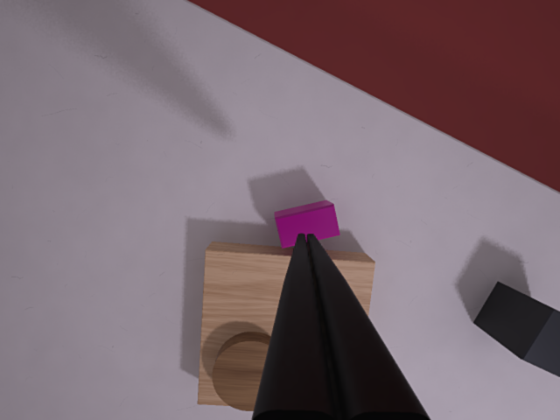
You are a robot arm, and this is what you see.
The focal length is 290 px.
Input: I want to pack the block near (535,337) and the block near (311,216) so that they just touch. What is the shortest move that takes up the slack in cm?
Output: 14cm
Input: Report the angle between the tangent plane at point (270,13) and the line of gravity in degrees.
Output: 90°
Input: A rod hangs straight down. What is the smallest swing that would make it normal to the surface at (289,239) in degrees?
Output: 0°
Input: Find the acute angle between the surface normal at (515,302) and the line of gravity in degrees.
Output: 90°
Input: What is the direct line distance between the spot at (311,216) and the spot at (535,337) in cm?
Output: 16cm
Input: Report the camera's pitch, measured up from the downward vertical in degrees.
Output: 8°
